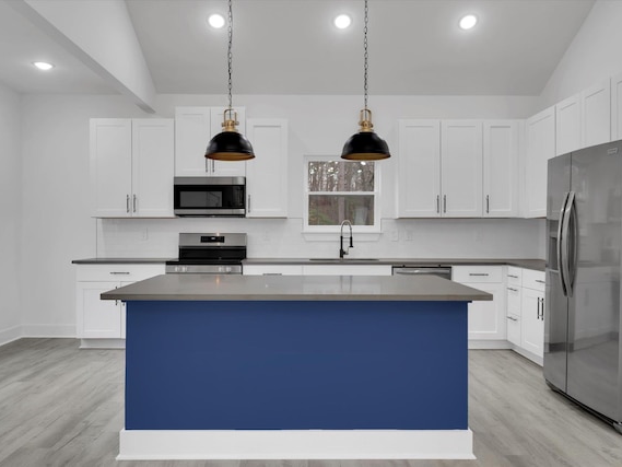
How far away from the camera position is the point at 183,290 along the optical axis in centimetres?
242

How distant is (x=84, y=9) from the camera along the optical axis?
345 cm

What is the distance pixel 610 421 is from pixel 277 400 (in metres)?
2.09

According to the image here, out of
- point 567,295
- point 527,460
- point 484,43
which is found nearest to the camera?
point 527,460

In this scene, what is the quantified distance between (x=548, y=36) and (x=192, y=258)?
172 inches

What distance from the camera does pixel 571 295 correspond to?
10.7 feet

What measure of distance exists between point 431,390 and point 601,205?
1.62 meters

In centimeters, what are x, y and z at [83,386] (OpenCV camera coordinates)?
(-177, 119, 363)

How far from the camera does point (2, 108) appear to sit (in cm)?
504

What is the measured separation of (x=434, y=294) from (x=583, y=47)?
3.75 m

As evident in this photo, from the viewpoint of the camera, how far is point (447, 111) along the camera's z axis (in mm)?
5419

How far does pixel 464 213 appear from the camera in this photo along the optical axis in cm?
501

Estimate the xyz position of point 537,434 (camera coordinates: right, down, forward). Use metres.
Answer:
(1.34, 1.19, 2.83)

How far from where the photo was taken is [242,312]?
2.55m

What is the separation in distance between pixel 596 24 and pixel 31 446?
18.4 feet

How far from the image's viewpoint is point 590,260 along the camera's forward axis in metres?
3.08

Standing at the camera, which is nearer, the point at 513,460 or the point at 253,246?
the point at 513,460

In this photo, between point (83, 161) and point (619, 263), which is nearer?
point (619, 263)

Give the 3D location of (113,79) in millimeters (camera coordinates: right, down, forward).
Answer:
(-1728, -1345, 4072)

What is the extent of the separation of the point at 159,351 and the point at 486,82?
4.53 metres

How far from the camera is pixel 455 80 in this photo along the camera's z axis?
524cm

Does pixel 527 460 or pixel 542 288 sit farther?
pixel 542 288

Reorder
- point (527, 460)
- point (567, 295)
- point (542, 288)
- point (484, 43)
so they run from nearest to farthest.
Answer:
point (527, 460), point (567, 295), point (542, 288), point (484, 43)
